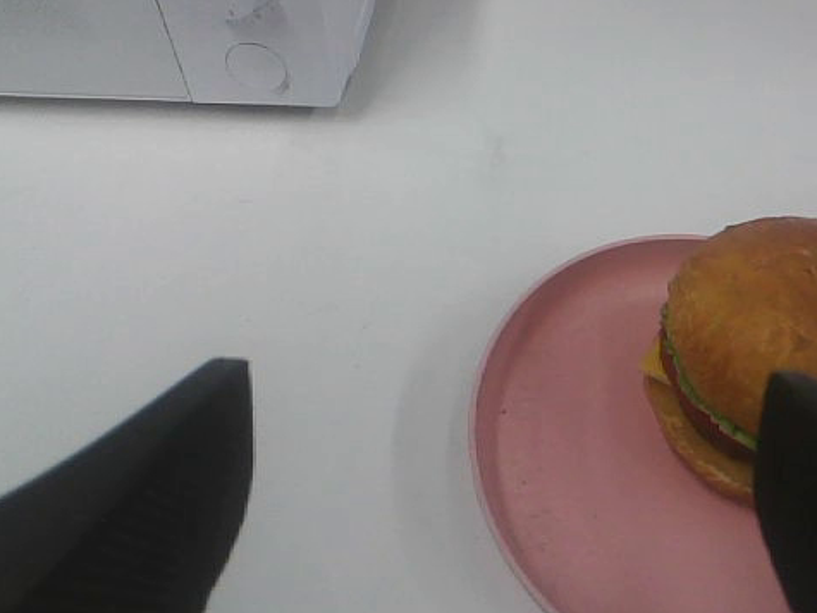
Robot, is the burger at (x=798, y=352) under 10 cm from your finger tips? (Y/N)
N
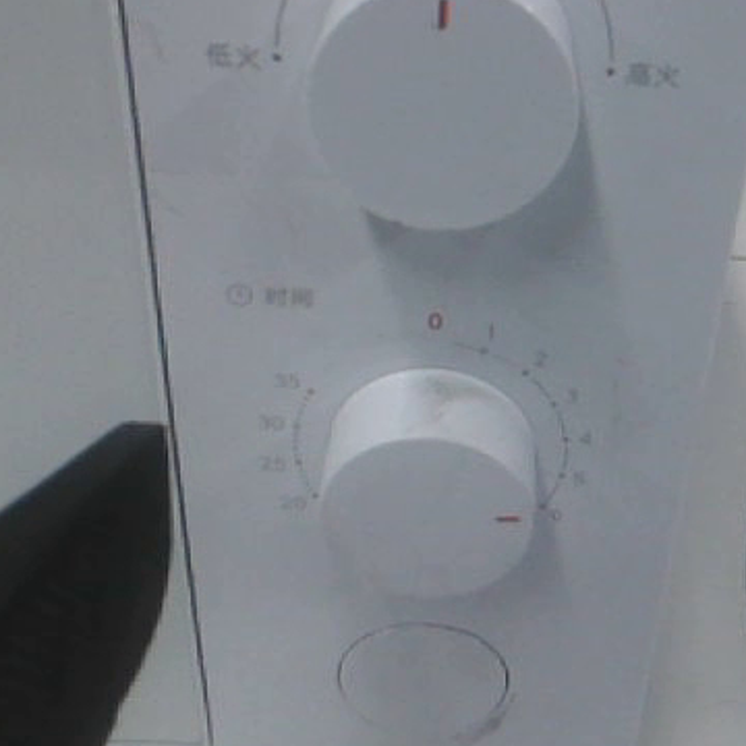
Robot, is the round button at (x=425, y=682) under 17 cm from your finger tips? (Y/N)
Y
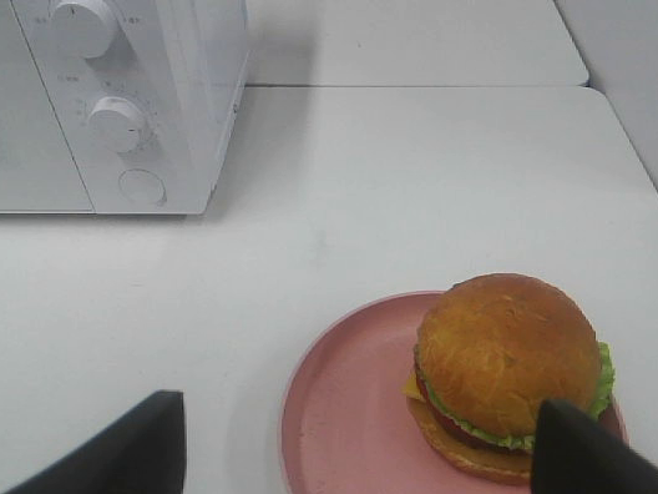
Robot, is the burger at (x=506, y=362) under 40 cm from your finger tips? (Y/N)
Y
